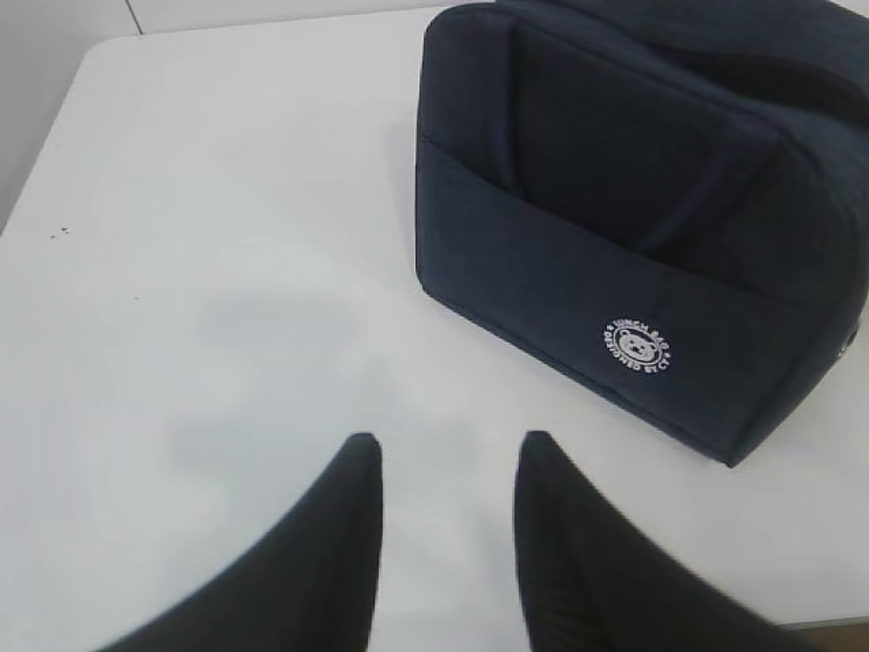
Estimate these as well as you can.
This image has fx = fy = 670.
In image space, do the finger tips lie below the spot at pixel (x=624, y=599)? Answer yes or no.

no

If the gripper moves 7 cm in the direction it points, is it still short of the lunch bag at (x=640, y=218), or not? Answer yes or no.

yes

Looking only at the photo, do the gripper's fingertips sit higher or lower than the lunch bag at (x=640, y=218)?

lower

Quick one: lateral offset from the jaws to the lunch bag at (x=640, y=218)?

right: 8.3 cm

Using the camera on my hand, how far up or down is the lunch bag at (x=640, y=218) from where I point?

up: 0.5 cm

